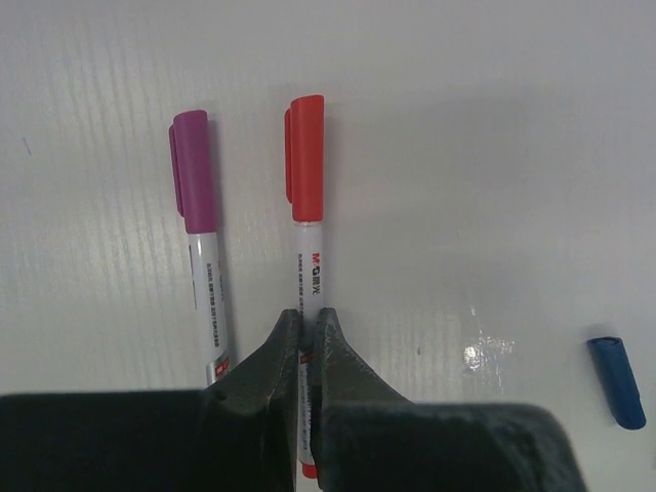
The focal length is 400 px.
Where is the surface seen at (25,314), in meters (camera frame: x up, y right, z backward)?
(-0.024, -0.113, -0.145)

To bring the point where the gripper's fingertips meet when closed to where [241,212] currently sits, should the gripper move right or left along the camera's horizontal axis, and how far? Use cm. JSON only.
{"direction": "left", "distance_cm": 2.6}

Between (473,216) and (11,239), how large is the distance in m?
0.172

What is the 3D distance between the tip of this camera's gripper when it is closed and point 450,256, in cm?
6.0

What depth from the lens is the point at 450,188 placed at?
6.13 inches

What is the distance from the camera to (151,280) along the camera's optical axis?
0.148 m

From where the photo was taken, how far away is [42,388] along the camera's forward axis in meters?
0.149

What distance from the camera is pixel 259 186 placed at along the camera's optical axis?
5.85 inches

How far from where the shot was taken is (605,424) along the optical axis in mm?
175

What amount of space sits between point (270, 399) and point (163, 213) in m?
0.099

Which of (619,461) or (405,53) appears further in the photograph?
(619,461)

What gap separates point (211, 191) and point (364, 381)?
9.0 centimetres

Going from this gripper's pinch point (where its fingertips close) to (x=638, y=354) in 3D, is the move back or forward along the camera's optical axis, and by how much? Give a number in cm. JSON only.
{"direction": "forward", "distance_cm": 2.4}

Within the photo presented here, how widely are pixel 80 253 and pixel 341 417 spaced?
0.141 m

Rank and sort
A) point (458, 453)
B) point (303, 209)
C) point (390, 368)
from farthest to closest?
point (390, 368) > point (303, 209) > point (458, 453)

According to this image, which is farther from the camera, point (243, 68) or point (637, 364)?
point (637, 364)

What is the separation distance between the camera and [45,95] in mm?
138

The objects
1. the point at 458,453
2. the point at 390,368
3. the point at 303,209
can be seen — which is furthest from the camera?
the point at 390,368

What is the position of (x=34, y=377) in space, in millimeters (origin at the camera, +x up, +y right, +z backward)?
(-48, -112, -148)

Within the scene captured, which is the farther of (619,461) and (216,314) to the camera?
(619,461)

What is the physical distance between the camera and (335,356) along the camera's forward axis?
9.8 cm

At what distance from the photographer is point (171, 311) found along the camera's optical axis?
0.492 ft

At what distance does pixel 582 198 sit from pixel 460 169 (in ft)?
0.176

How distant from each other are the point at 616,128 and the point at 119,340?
0.699 ft

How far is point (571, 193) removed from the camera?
161 mm

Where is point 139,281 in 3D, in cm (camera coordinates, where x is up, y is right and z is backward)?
(-1.2, -7.2, -14.8)

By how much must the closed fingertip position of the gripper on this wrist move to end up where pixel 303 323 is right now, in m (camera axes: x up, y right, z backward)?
(-0.002, -0.002, 0.003)
